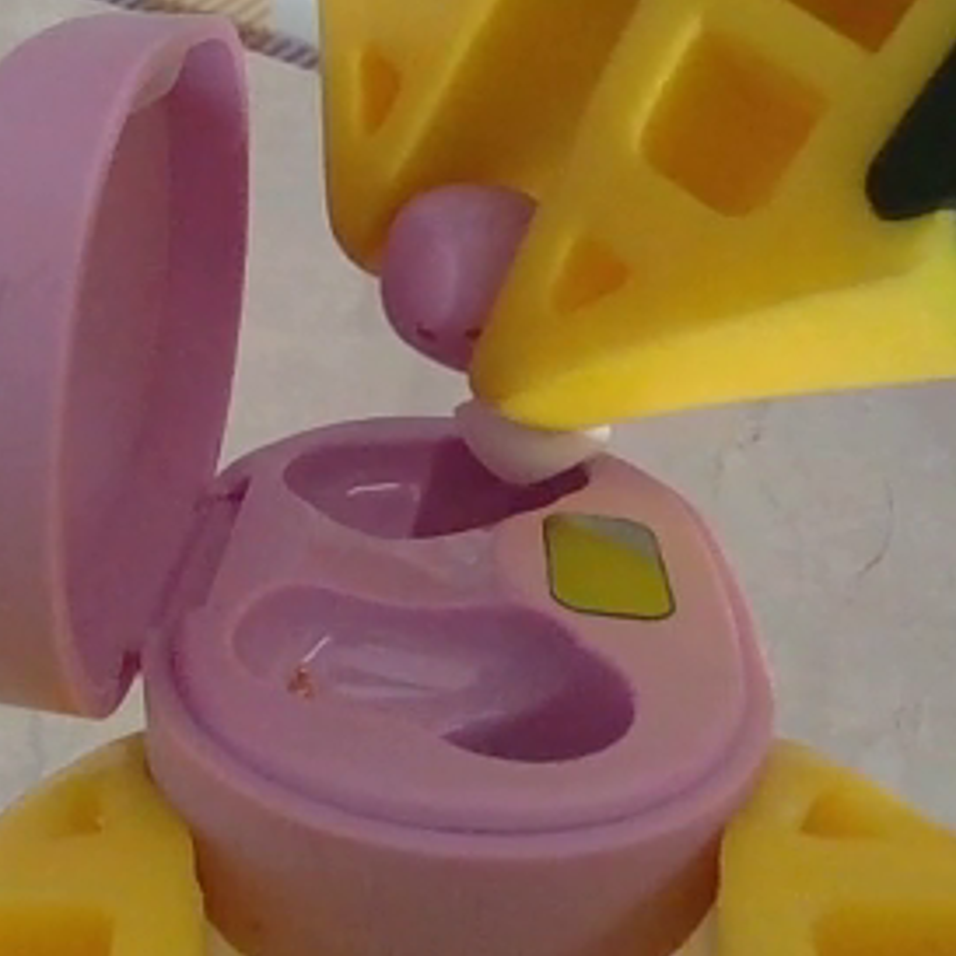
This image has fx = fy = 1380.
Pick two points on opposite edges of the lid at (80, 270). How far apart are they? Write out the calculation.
True span ≈ 4.0 cm
Opposite edges: (26, 703), (112, 15)
Span in pixels = √((112 − 26)² + (703 − 15)²) = 693 px
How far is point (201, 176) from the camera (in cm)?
11.0
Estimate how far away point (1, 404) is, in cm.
6.3
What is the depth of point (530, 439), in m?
0.11
